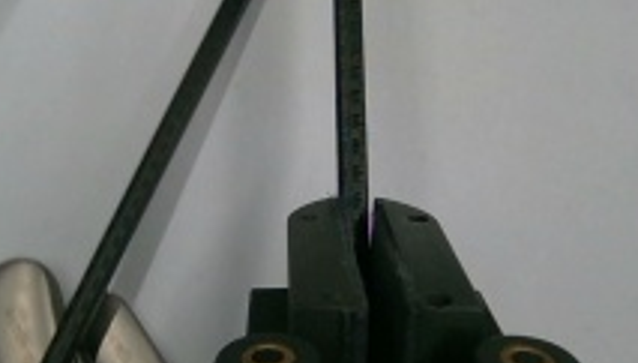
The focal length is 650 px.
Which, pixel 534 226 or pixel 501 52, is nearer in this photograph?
pixel 534 226

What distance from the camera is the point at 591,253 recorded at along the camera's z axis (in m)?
0.158

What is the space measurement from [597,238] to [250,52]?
0.329 ft

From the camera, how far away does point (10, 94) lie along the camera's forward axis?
16.5 cm

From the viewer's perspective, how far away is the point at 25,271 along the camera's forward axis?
0.139 meters

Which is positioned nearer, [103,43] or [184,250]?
[184,250]

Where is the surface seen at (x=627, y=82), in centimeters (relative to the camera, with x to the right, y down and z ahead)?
(8.4, -2.7, 18.0)

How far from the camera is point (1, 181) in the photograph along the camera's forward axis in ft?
0.509

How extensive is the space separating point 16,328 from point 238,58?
0.284 ft

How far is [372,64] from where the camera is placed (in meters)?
0.177

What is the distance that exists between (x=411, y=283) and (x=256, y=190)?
0.269 feet

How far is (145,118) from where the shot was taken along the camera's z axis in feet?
0.542

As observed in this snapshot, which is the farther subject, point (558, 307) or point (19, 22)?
point (19, 22)

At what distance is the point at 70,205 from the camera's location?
0.154 m

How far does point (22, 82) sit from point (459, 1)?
0.397 feet

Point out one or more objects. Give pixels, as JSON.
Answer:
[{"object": "thin black chopstick", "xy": [348, 79]}]

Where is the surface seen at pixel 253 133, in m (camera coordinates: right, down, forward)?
(-0.017, -0.012, 0.165)

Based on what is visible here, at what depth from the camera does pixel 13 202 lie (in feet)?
0.502
